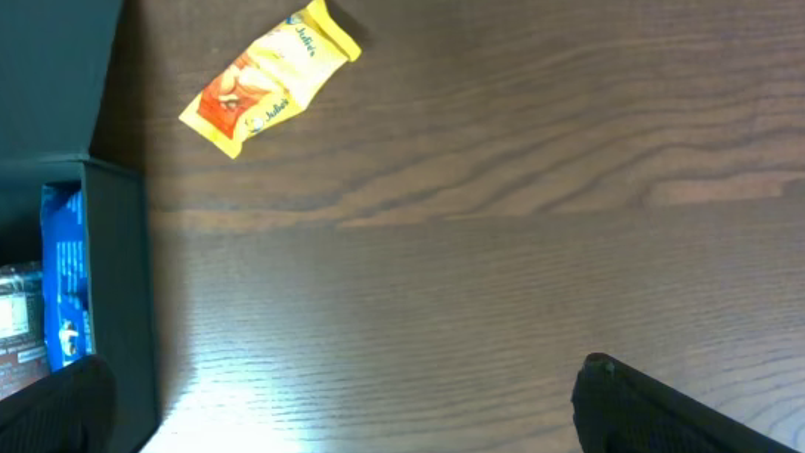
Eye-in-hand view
What's the left-right separation from the fingertips to the blue packet at pixel (68, 338)?
Answer:
16.6 centimeters left.
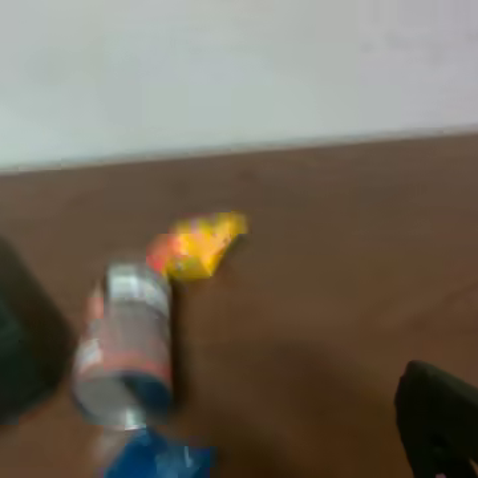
What's the left-right separation from the fingertips to the chip can at pixel (122, 360)?
Answer:
3.9 centimeters left.
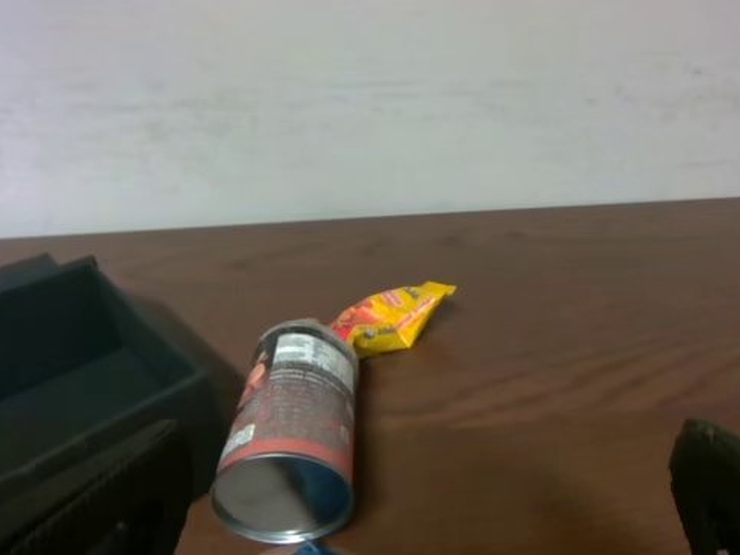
What's the left-right separation from the fingertips to the small yellow packet at pixel (380, 326)?
Answer:
3.6 centimeters left.
